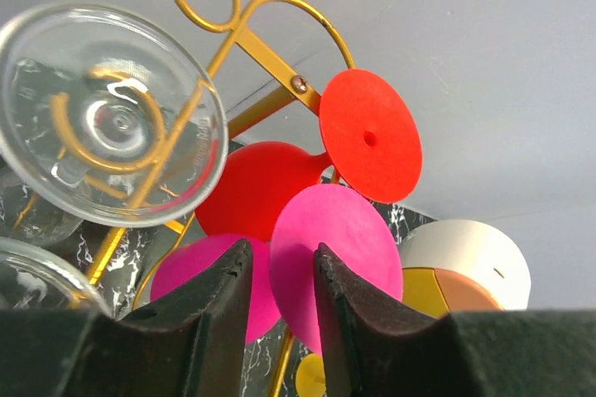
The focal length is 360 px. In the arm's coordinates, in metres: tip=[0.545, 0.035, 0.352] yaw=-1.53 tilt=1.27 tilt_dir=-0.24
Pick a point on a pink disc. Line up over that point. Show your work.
Pink disc: pixel (330, 217)
Where the gripper would land: (280, 244)
Error right in the image ≈ 0.019 m
Error up in the image ≈ 0.013 m
Image right, in the arm's axes = (cos(yaw), sin(yaw)) = (cos(-1.53), sin(-1.53)) = (0.041, -0.999)
Image up, in the arm's axes = (-sin(yaw), cos(yaw)) = (0.999, 0.041)
Move = error right * image right + error up * image up = 0.019 * (0.041, -0.999) + 0.013 * (0.999, 0.041) = (0.014, -0.018) m
Target = tip + move = (0.545, 0.035) + (0.014, -0.018) = (0.559, 0.017) m
Distance to move = sqrt(0.014^2 + (-0.018)^2) = 0.023 m
Lined up to begin with (within 0.02 m)? 0.023 >= 0.02, so no
